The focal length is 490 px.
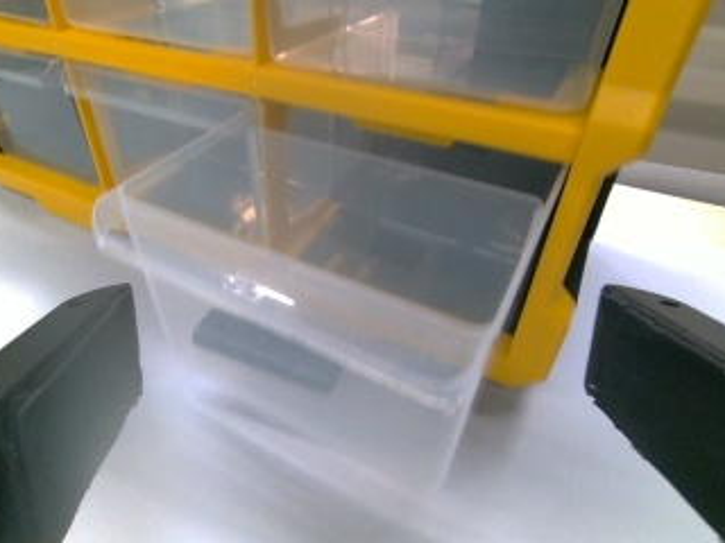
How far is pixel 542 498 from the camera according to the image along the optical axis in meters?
0.183

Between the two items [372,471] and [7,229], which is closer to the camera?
[372,471]

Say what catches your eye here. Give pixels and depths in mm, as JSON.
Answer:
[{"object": "open drawer", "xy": [316, 281], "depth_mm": 118}]

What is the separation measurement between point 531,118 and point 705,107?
127.8 centimetres

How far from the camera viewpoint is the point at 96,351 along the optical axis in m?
0.075

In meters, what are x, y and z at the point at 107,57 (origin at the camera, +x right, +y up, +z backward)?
(-0.119, 0.100, -0.219)

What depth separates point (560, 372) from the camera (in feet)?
0.752

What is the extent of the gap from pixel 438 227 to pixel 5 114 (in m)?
0.294

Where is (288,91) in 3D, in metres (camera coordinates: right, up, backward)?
(-0.029, 0.069, -0.187)

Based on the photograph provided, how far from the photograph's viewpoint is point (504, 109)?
161 mm

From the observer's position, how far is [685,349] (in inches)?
3.01

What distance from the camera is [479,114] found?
16.2 centimetres

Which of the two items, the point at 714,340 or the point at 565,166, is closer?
the point at 714,340

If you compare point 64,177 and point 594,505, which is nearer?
point 594,505

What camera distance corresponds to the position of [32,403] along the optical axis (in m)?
0.059

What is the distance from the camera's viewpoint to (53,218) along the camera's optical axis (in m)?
0.308

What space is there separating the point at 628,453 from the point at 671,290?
11.5 centimetres

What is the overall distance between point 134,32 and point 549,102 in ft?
0.587
